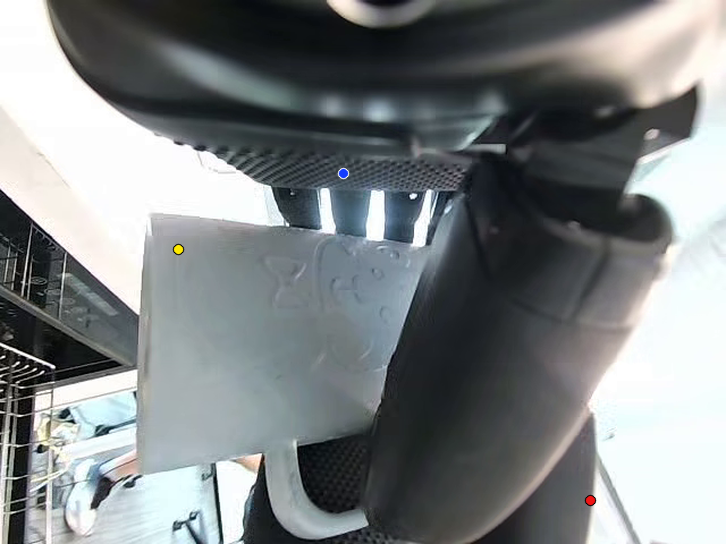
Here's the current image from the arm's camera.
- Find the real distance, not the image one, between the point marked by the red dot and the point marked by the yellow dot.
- 0.12 m
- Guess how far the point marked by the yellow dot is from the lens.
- 0.09 m
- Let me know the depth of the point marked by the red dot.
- 0.07 m
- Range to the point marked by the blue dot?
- 0.08 m
